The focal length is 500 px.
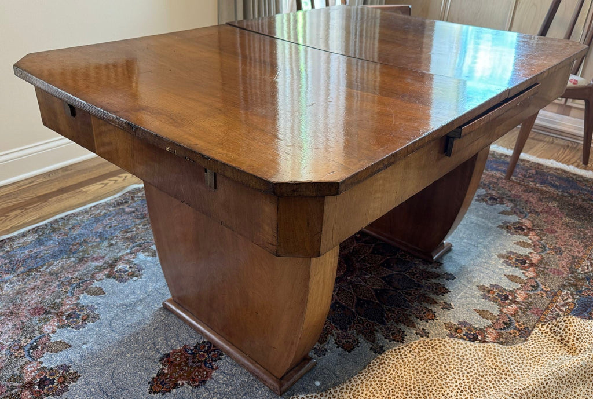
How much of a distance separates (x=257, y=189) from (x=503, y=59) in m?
1.03

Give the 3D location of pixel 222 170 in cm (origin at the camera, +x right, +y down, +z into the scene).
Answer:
(-12, -5, 82)

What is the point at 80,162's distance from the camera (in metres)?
2.51

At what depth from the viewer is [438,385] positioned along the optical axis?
4.37 feet

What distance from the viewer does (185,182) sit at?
3.18ft

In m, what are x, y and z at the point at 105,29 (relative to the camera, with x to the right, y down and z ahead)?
(-0.92, -0.82, 2.40)

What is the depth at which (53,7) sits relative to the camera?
7.20ft

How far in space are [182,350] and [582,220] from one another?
1768 millimetres

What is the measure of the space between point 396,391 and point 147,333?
730mm

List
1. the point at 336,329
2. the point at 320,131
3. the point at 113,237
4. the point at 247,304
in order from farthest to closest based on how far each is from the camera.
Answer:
the point at 113,237, the point at 336,329, the point at 247,304, the point at 320,131

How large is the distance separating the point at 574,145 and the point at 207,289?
100 inches

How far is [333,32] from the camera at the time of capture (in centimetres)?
174

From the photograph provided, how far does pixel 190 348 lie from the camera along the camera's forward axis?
1.43 metres

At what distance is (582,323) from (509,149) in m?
1.49

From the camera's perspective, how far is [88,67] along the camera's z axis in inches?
48.6

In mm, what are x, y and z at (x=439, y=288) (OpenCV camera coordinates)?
(494, 307, 1720)

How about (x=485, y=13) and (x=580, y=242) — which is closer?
(x=580, y=242)

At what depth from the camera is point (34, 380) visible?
131 centimetres

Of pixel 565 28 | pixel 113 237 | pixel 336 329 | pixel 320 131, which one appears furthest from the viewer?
pixel 565 28

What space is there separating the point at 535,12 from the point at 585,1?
0.31 meters

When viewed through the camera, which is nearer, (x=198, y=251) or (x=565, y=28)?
(x=198, y=251)

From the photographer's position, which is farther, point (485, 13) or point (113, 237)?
point (485, 13)

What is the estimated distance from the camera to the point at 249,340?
1.34m
